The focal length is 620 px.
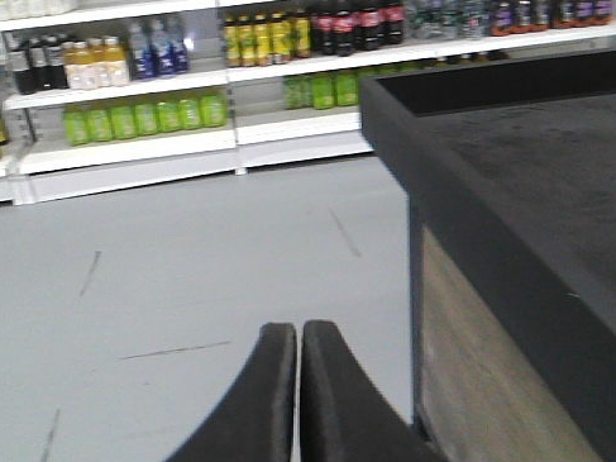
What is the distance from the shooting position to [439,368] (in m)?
1.088

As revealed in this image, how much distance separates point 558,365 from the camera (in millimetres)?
499

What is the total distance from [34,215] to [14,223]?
81 mm

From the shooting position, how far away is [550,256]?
1.665 ft

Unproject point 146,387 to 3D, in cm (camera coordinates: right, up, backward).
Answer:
(-39.6, -38.3, -153.7)

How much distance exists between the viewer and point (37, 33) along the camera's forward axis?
2549 millimetres

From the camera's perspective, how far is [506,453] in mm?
828

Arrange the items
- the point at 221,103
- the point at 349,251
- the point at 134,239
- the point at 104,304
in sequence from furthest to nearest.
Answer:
the point at 221,103, the point at 134,239, the point at 349,251, the point at 104,304

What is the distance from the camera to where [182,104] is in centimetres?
271.8

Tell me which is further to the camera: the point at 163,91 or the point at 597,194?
the point at 163,91

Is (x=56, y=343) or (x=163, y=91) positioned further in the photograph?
(x=163, y=91)

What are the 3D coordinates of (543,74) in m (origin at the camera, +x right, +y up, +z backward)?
(0.402, 0.269, -1.076)

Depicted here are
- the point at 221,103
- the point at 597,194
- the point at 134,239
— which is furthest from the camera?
the point at 221,103

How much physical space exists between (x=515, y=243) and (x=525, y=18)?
8.152 feet

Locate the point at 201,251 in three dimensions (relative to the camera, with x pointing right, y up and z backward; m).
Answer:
(-0.363, -0.069, -2.124)

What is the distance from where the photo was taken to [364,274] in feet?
6.283

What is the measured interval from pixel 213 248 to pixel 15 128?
133.4cm

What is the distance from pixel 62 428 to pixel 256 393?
152.3 centimetres

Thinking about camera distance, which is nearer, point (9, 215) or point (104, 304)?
point (104, 304)

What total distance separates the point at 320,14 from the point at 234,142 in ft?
2.163

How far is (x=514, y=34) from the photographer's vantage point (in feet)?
8.972

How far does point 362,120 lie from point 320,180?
154.0cm

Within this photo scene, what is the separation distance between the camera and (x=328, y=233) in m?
2.172
